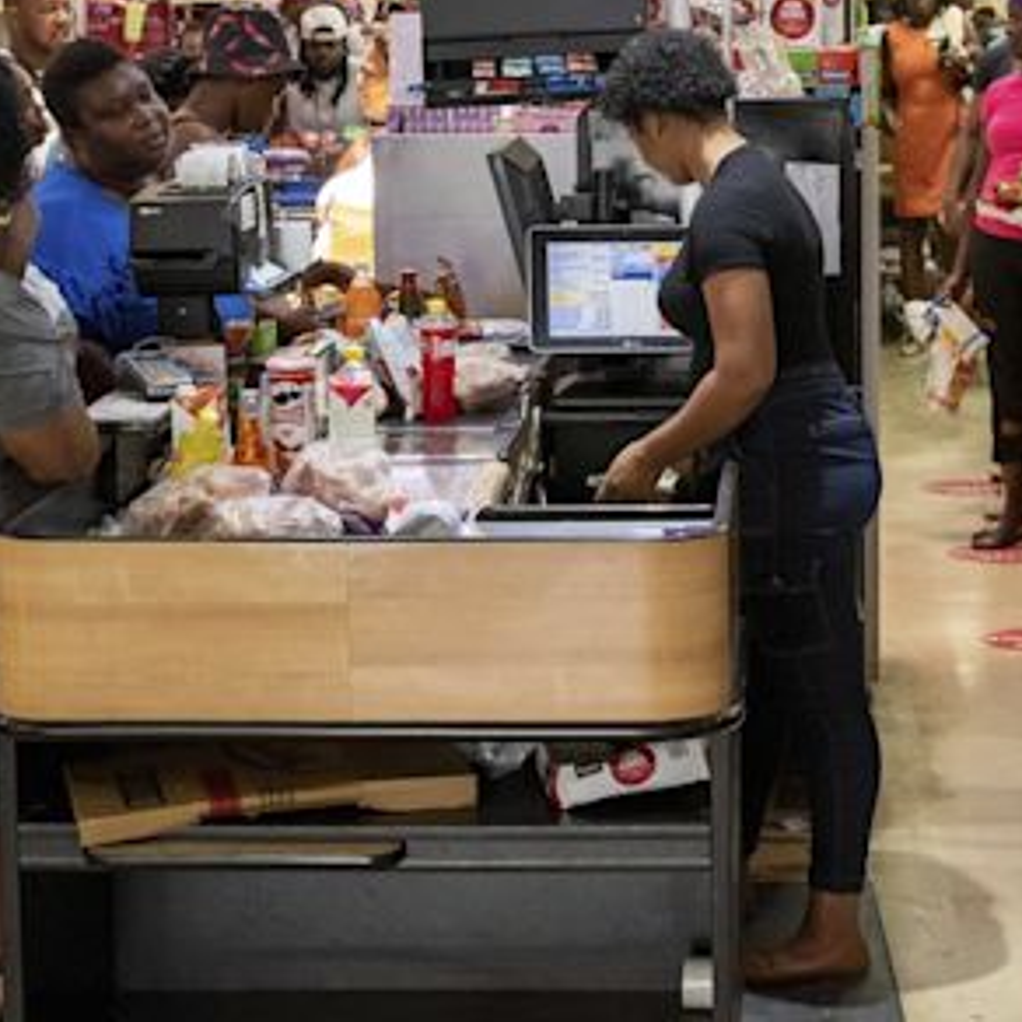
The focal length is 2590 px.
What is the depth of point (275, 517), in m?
3.551
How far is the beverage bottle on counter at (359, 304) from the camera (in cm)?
538.1
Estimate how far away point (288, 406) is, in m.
4.232
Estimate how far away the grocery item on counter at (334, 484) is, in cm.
374.8
